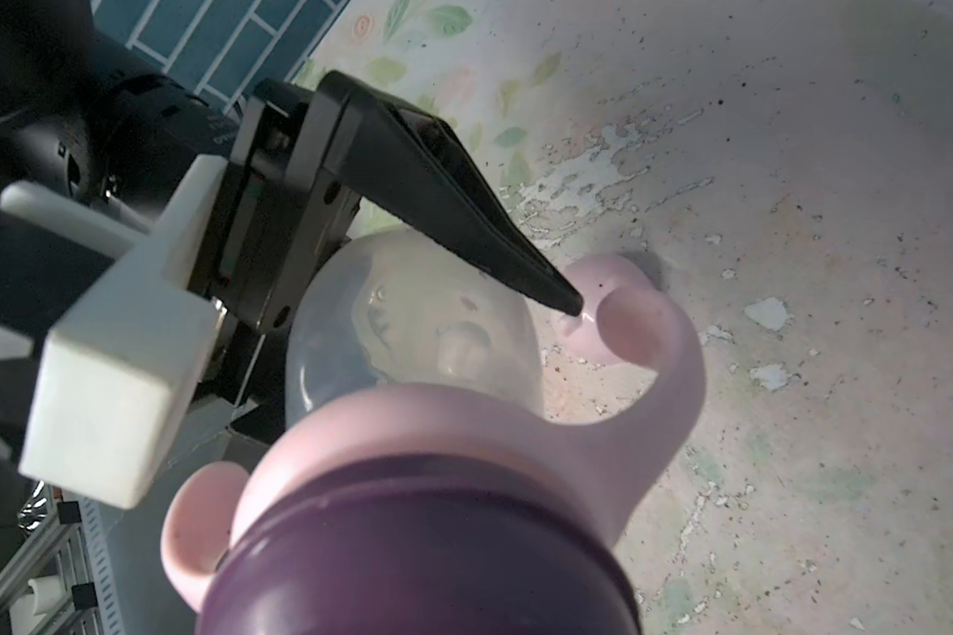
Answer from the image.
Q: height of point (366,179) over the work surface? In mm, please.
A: approx. 283 mm
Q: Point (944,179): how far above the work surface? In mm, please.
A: approx. 0 mm
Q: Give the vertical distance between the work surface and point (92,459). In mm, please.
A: approx. 334 mm
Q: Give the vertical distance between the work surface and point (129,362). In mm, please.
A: approx. 337 mm
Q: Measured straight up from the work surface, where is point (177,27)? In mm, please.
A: approx. 95 mm
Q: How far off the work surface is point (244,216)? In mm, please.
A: approx. 293 mm
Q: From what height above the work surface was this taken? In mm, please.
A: approx. 386 mm
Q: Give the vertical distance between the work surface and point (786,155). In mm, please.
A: approx. 0 mm
